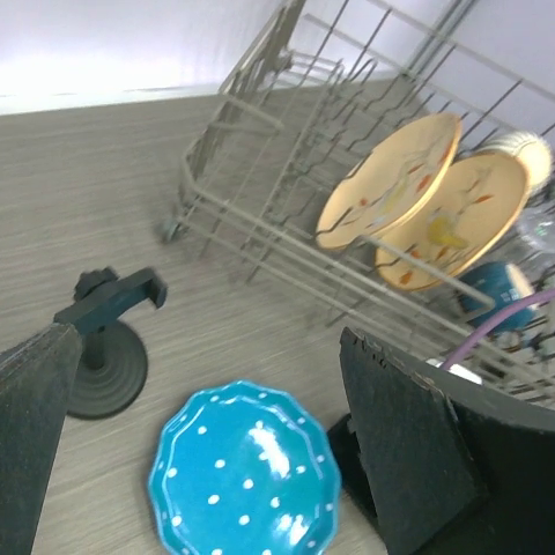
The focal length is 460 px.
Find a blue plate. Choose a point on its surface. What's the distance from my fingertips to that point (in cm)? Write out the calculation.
Where the fingertips would meet: at (208, 335), depth: about 14.9 cm
Blue plate: at (246, 474), depth: about 46.3 cm
Ahead = object depth - fingertip depth = 46.3 - 14.9 = 31.4 cm
Right of the fingertips: about 3.2 cm
Down from the fingertips: about 18.1 cm
Distance = sqrt(ahead^2 + right^2 + down^2) = sqrt(31.4^2 + 3.2^2 + 18.1^2) = 36.4 cm
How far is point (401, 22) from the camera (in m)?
0.79
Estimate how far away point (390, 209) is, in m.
0.51
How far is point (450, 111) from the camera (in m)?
0.84
